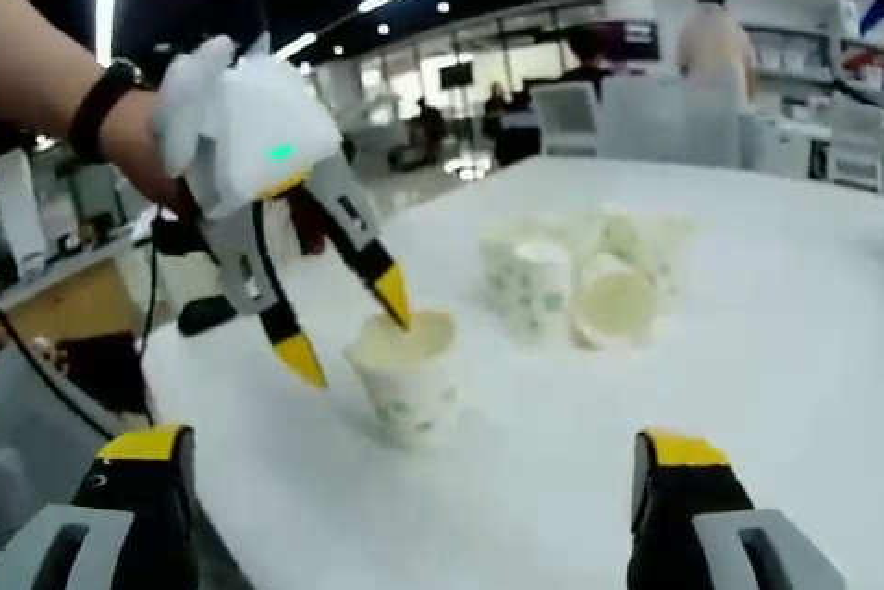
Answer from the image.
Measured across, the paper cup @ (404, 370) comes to 57mm.
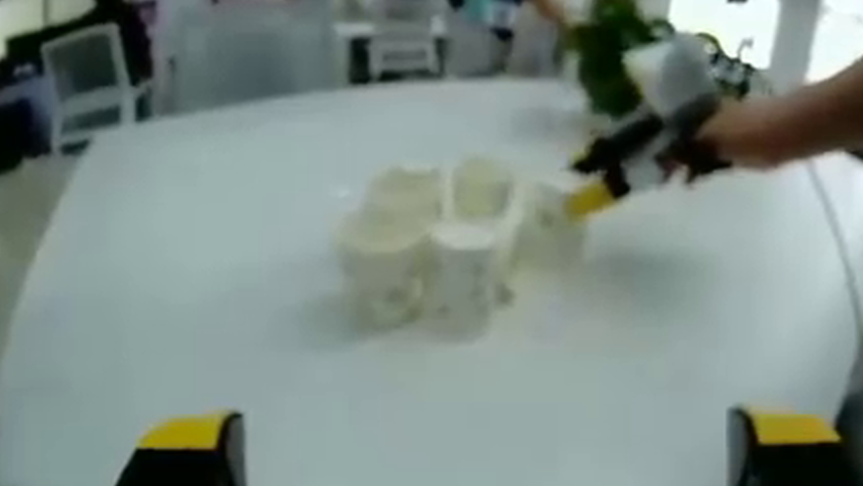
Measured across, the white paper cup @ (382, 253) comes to 64mm.
